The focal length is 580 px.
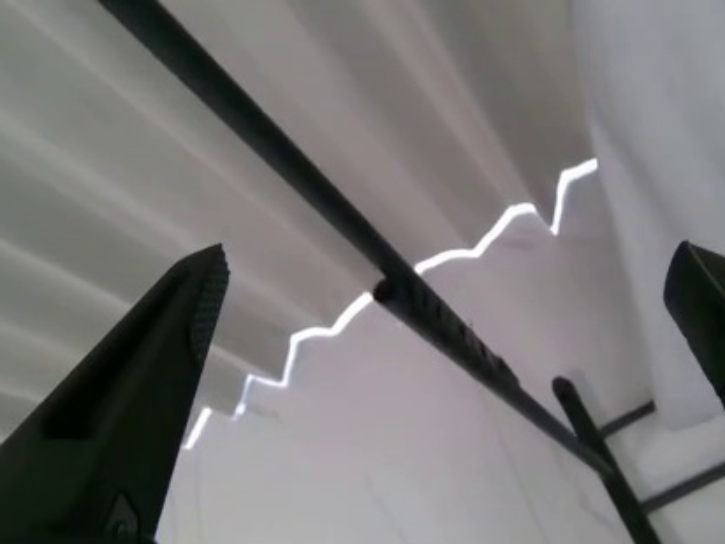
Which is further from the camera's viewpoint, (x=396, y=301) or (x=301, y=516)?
(x=301, y=516)

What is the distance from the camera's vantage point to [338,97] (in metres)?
1.029

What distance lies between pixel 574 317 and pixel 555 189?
0.310 metres

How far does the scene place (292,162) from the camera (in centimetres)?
36.5

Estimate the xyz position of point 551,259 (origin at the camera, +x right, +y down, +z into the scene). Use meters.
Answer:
(0.425, -0.027, 1.241)

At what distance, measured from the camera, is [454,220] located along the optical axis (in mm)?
1327

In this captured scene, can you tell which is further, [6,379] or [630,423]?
[6,379]

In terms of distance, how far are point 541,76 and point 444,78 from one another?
0.203 meters

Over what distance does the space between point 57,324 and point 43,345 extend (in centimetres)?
6.6

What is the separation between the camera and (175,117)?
3.141 feet

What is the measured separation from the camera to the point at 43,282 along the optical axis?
44.30 inches

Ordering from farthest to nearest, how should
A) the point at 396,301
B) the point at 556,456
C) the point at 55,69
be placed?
the point at 556,456 → the point at 55,69 → the point at 396,301

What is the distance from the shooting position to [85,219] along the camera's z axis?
1.069 metres

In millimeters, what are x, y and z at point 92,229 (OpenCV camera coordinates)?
(-495, -78, 1087)

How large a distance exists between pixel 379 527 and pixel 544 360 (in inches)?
19.13

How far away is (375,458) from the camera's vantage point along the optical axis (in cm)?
125.5

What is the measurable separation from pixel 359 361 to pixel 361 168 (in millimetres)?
503

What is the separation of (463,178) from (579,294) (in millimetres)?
352

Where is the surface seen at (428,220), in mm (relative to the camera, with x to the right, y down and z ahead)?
(157, -117, 1309)

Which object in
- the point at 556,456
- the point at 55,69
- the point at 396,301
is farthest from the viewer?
the point at 556,456

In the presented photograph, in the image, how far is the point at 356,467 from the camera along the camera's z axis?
127.1 centimetres

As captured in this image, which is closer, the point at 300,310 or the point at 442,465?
the point at 442,465

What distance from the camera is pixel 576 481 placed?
100.3 cm
